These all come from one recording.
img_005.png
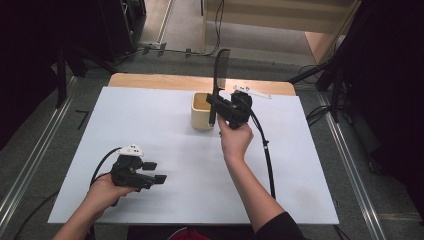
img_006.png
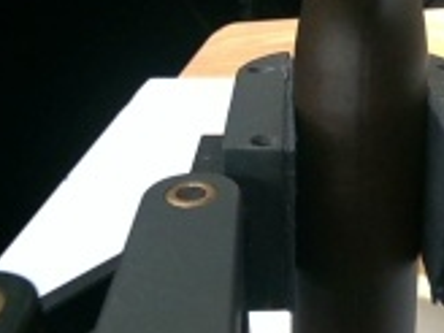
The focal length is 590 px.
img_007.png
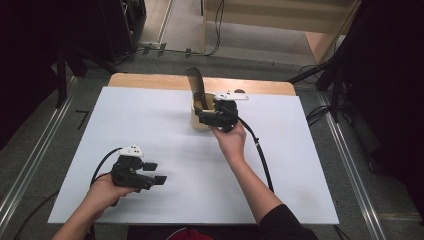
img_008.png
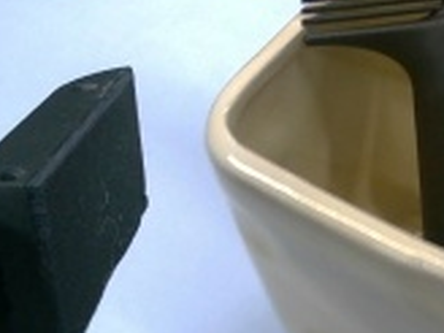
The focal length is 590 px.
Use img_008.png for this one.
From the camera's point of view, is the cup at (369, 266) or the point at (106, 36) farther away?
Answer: The point at (106, 36).
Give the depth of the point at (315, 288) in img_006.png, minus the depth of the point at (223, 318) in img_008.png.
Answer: -131 mm.
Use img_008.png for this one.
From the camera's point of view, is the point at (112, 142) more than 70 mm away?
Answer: Yes.
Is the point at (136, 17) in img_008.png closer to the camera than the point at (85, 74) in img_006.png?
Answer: Yes.
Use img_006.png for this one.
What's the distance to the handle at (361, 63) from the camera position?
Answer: ~82 mm.
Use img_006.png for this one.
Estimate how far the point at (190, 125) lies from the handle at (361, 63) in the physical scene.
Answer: ~400 mm.
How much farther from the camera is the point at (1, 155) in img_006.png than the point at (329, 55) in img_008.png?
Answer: 987 mm.
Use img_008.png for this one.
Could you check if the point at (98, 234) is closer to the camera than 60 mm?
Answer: No.
